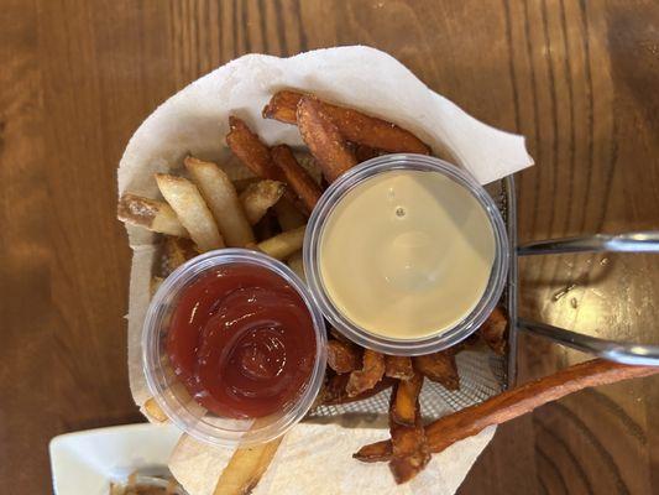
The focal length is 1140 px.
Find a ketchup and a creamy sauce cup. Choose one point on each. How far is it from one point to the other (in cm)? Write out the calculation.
Ketchup: at (241, 342), depth ≈ 41.3 cm
Creamy sauce cup: at (406, 254), depth ≈ 39.4 cm
Difference in the image plane ≈ 6.7 cm
Depth difference = 41.3 - 39.4 = 1.9 cm
Straight-line distance = sqrt(difference in the image plane^2 + depth difference^2) = sqrt(6.7^2 + 1.9^2) = 7.0 cm
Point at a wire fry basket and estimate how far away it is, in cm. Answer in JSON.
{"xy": [469, 361], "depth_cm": 43.2}
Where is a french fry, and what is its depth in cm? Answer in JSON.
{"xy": [350, 125], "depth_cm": 39.6}
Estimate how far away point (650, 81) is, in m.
0.437
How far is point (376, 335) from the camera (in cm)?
39.4
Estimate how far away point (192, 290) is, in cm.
40.9
